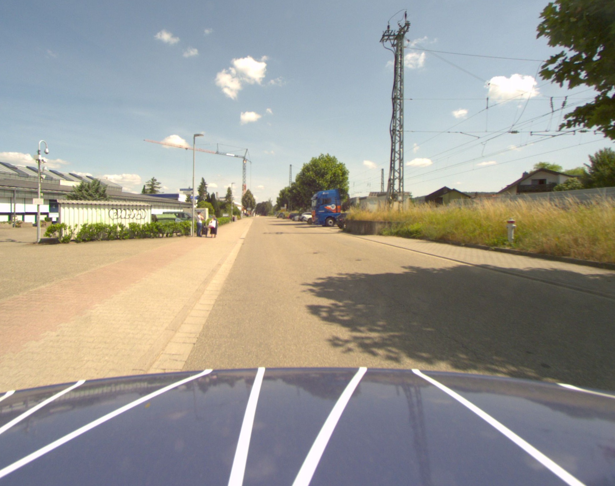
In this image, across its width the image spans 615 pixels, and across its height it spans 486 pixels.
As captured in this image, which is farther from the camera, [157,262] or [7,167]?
[7,167]

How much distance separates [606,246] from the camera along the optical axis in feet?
30.5

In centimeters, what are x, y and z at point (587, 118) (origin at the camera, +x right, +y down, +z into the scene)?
(549, -253, 674)

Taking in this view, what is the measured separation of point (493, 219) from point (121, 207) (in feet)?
58.9

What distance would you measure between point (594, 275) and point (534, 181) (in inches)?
2420

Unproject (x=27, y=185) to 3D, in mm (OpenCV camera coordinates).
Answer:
(-26483, -5305, 24284)

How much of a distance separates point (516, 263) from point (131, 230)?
17.0 m

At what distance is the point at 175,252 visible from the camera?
11.7 metres

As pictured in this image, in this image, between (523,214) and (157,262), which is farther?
(523,214)

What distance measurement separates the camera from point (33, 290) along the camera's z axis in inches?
210

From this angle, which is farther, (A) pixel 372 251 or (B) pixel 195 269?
(A) pixel 372 251

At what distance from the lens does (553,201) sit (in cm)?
3360

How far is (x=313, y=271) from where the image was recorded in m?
8.94

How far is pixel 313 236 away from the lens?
2174 centimetres

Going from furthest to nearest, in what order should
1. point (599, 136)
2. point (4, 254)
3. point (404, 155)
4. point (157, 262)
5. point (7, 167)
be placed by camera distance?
1. point (7, 167)
2. point (404, 155)
3. point (4, 254)
4. point (157, 262)
5. point (599, 136)

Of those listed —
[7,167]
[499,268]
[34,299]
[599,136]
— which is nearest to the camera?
[34,299]

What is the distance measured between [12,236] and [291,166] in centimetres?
6070

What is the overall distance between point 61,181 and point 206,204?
22253 mm

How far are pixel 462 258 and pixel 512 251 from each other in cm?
180

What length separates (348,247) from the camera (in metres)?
15.2

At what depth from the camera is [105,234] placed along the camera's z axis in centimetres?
1479

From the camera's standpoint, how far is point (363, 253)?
12987 mm

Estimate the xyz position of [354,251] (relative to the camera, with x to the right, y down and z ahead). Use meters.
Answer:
(1.94, 0.31, 13.81)
